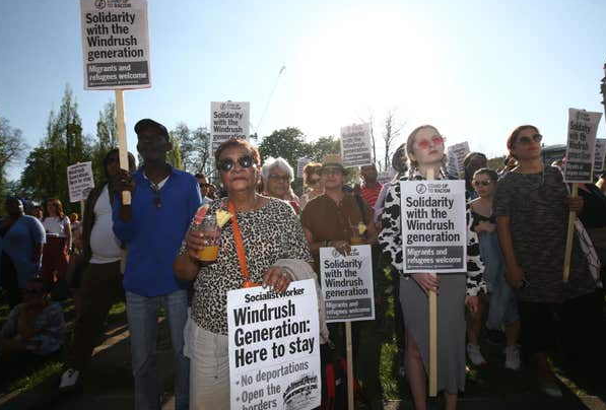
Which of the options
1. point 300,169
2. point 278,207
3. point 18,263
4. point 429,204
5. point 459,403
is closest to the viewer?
point 278,207

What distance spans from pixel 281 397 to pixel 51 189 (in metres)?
42.9

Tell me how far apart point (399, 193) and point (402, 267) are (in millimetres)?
591

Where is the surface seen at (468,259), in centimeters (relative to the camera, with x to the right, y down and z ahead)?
(131, 43, 294)

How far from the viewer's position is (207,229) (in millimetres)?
1806

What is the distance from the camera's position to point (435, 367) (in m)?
2.70

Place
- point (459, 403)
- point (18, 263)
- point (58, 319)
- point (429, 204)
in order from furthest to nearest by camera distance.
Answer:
point (18, 263) → point (58, 319) → point (459, 403) → point (429, 204)

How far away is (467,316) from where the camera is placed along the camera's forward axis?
504 cm

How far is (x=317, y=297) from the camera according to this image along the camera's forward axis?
2.05 meters

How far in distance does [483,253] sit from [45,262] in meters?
7.53

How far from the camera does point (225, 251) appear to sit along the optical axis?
2.05 metres

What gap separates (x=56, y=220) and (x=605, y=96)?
58.3 m

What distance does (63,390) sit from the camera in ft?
12.4

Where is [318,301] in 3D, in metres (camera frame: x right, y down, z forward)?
(0.09, 0.55, 2.10)

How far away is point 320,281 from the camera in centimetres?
353

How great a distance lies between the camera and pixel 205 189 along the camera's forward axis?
805 cm

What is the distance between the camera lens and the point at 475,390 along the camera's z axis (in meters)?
3.70

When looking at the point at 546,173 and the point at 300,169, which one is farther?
the point at 300,169

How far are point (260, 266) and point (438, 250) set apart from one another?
4.63 ft

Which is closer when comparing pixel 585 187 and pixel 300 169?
pixel 585 187

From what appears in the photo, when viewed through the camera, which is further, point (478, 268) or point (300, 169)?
point (300, 169)

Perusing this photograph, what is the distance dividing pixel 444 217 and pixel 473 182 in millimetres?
2005

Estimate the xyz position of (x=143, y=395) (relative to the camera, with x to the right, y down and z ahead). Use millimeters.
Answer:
(-1260, 1506, 2925)
